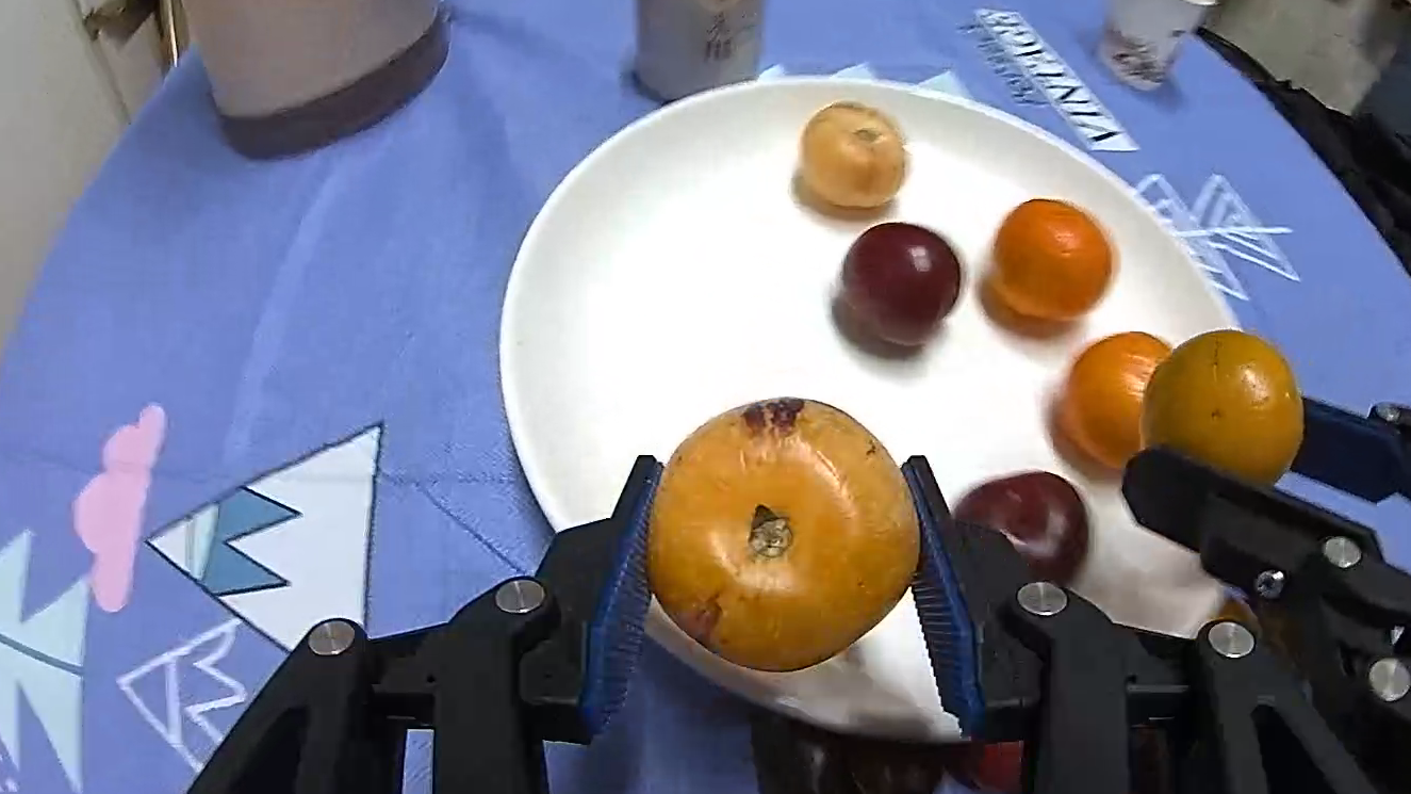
<question>Which way, left or right, should the large tan-orange round fruit at pixel (783, 521) be dragged across the image to reach the paper cup?</question>
<answer>Right.</answer>
<question>Moving the paper cup toward the white plate at pixel (671, 286): is that a move to the left or to the right in this view?</question>
<answer>Left.</answer>
<question>in the frame, does the tan round fruit at pixel (854, 160) sit left or right of the paper cup?</question>
<answer>Left.</answer>
<question>Is the tan round fruit at pixel (854, 160) wider than 3 inches in width? (yes/no)</question>
<answer>No.</answer>
